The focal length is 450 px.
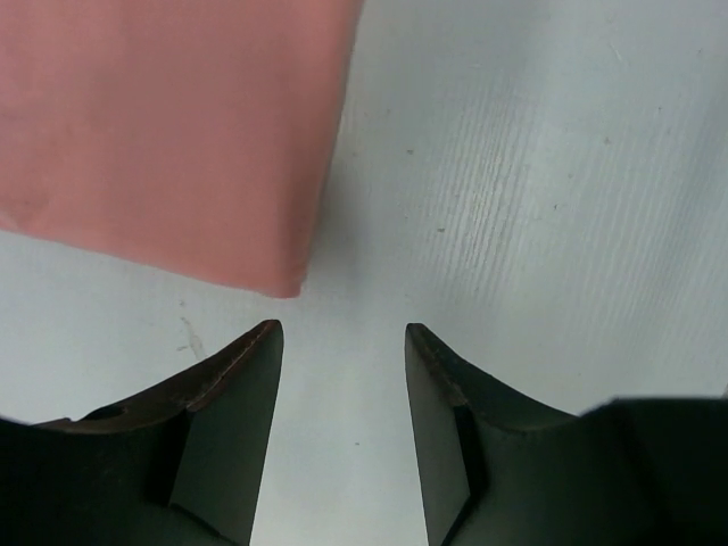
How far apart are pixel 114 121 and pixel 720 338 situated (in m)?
0.31

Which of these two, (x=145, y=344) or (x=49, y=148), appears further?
(x=145, y=344)

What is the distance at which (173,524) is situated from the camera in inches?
2.75

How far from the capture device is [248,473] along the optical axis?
10.9cm

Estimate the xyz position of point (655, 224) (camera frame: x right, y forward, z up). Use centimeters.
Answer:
(14.1, 20.9, 2.6)

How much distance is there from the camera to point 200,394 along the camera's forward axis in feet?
0.28

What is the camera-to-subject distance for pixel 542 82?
190 millimetres

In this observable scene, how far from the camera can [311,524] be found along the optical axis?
10.76 inches

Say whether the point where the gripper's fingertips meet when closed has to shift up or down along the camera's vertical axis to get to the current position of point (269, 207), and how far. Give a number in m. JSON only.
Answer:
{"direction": "up", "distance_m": 0.050}

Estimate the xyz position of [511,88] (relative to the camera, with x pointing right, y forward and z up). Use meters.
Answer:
(0.066, 0.190, 0.083)

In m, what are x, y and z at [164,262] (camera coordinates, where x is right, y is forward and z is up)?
(-0.091, 0.206, 0.008)

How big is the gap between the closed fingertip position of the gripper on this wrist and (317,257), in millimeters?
74

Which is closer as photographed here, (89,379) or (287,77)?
(287,77)

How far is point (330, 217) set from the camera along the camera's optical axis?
21.0 centimetres

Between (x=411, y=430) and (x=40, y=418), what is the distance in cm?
21.0

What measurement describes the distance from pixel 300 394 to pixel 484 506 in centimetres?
18.7

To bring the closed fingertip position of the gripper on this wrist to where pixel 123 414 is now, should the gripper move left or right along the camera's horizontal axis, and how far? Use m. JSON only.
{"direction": "left", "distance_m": 0.033}

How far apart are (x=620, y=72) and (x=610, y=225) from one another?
0.07 meters

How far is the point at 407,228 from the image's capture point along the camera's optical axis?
211 millimetres

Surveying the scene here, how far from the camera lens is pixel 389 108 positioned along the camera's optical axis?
19.4 centimetres

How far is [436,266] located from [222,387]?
0.480 feet

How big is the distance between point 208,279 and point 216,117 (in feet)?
0.24

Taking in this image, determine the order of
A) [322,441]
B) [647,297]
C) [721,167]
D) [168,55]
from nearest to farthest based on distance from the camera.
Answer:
[168,55], [721,167], [647,297], [322,441]

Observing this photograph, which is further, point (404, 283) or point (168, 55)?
point (404, 283)

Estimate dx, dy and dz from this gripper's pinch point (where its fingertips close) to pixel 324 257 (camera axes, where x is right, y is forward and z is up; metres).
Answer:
(-0.011, 0.067, 0.028)

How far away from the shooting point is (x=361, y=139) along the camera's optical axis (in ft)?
0.65

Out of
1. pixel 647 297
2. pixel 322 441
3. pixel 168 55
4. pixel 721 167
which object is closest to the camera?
pixel 168 55
